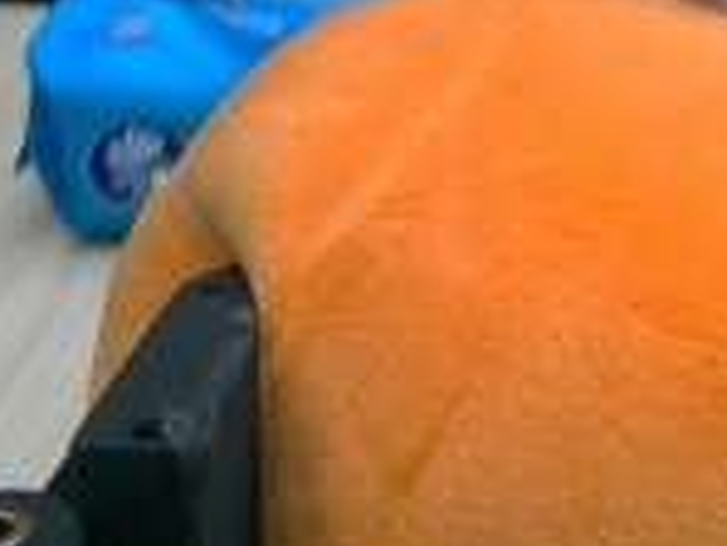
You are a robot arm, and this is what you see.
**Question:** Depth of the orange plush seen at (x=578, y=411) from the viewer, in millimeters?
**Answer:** ~80 mm

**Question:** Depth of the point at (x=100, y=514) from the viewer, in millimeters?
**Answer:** ~70 mm

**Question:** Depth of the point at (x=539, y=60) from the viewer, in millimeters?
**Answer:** ~95 mm

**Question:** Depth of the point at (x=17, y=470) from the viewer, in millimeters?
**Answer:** ~282 mm

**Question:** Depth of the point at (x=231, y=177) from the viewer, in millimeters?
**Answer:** ~98 mm

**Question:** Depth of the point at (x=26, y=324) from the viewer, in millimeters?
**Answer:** ~334 mm

